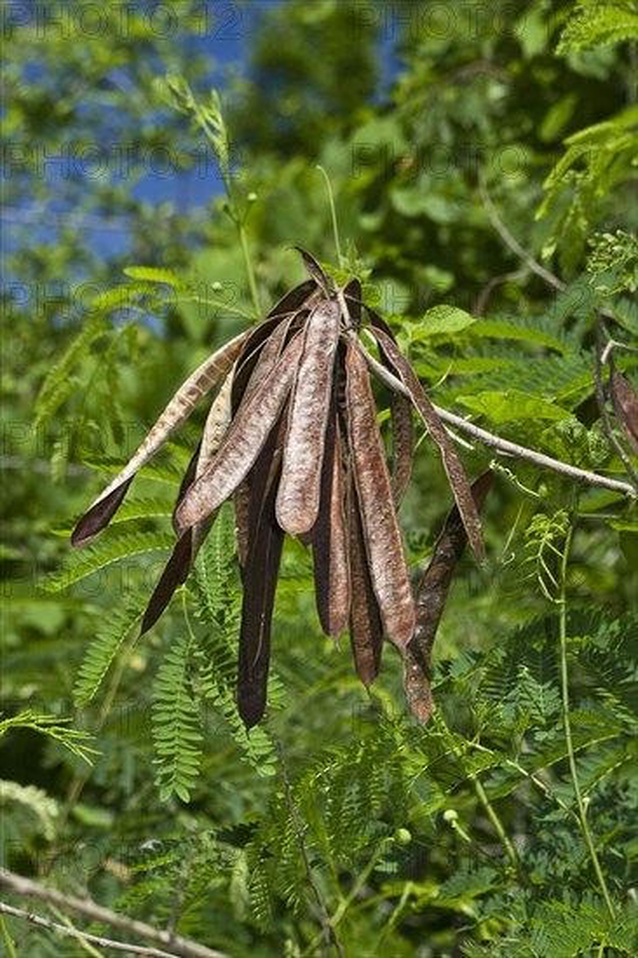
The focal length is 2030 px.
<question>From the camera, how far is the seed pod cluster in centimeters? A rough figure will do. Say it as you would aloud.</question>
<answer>eighty-four centimetres</answer>
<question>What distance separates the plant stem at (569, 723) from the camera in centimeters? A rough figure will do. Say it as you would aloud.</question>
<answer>one hundred one centimetres</answer>
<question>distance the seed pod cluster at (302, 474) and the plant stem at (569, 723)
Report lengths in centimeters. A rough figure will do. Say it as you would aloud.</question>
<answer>twenty-five centimetres</answer>
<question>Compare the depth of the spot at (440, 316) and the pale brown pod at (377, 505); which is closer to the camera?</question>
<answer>the pale brown pod at (377, 505)</answer>
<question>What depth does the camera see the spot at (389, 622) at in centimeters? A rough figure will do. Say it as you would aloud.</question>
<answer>eighty-five centimetres</answer>
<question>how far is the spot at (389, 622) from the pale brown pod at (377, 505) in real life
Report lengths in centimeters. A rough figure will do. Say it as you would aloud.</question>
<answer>five centimetres</answer>
